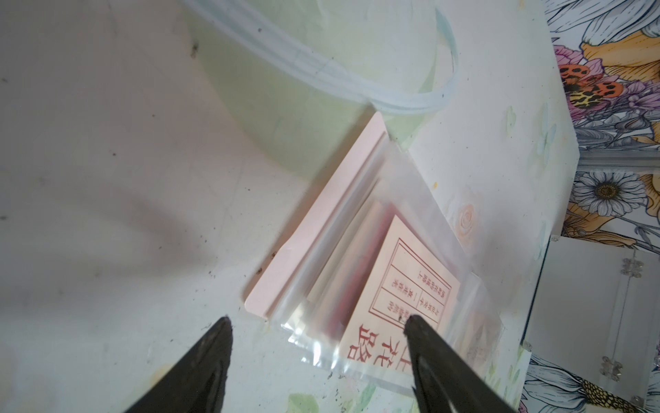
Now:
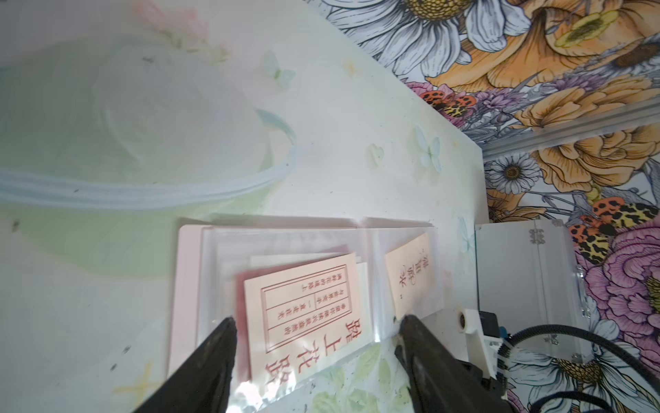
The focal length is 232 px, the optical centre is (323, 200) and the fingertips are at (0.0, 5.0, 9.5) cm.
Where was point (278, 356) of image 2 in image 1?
[372, 326]
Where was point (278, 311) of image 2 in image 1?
[395, 277]
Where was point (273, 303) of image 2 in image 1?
[397, 263]
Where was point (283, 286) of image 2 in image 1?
[411, 255]
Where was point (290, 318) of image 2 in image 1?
[398, 295]
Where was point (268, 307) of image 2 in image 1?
[392, 264]
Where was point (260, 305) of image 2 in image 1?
[390, 254]
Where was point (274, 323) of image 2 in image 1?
[387, 286]
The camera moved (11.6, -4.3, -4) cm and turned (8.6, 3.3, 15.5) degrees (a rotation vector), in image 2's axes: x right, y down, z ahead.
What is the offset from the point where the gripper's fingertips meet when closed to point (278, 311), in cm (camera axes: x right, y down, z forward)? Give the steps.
Same point in image 1: (395, 277)
Lens distortion: small
Without the rotation = (395, 277) rotated by (-8.6, -3.3, -15.5) degrees = (408, 294)
Shift in x = 408 - 278 = 130 px
Pixels from centre = 408 - 323 = 85 px
Depth = (focal length × move right - pixels from centre × move ahead) / shift = (232 × 11.6 - 85 × (-4)) / 130 = (2691.2 - (-340)) / 130 = 3031.2 / 130 = 23.3 cm
Right of the camera ≈ -4.5 cm
Down from the camera ≈ 10.5 cm
Offset = (right, down, depth) - fingertips = (-4.5, 10.5, 23.3) - (0.0, 5.0, 9.5) = (-4.5, 5.5, 13.8) cm
If I closed now, would that point be between the fingertips? no
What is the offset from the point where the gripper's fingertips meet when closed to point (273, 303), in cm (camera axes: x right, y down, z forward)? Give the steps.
Same point in image 1: (397, 263)
Lens distortion: small
Without the rotation = (397, 263) rotated by (-8.6, -3.3, -15.5) degrees = (405, 279)
Shift in x = 405 - 273 = 132 px
Pixels from centre = 405 - 323 = 82 px
Depth = (focal length × move right - pixels from centre × move ahead) / shift = (232 × 11.6 - 82 × (-4)) / 132 = (2691.2 - (-328)) / 132 = 3019.2 / 132 = 22.9 cm
Right of the camera ≈ -5.0 cm
Down from the camera ≈ 9.5 cm
Offset = (right, down, depth) - fingertips = (-5.0, 9.5, 22.9) - (0.0, 5.0, 9.5) = (-5.0, 4.5, 13.4) cm
If I closed now, would that point be between the fingertips? no
